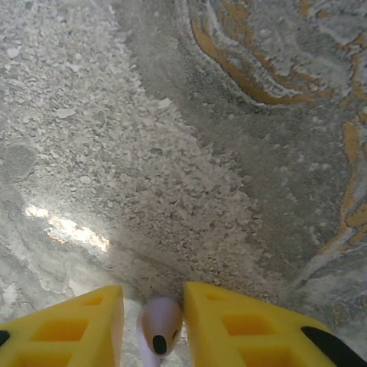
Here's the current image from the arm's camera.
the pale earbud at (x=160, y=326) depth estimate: 85 mm.
